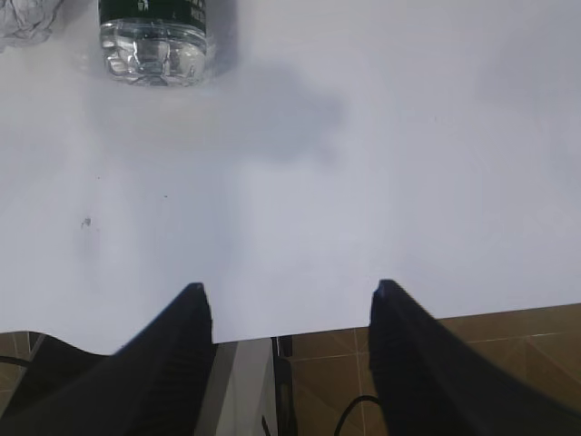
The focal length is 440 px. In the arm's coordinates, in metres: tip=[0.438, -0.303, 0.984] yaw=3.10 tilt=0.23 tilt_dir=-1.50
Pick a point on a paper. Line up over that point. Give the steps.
Paper: at (23, 18)
Where the gripper would land: (290, 184)
Error right in the image ≈ -0.157 m
Error up in the image ≈ 0.103 m
Image right, in the arm's axes = (cos(yaw), sin(yaw)) = (cos(3.10), sin(3.10)) = (-0.999, 0.042)
Image up, in the arm's axes = (-sin(yaw), cos(yaw)) = (-0.042, -0.999)
Move = error right × image right + error up × image up = -0.157 × (-0.999, 0.042) + 0.103 × (-0.042, -0.999) = (0.153, -0.109) m
Target = tip + move = (0.438, -0.303) + (0.153, -0.109) = (0.591, -0.412) m
Distance to move = √(0.153² + (-0.109)²) = 0.188 m
Already lined up (within 0.02 m)? 0.188 ≥ 0.02, so no
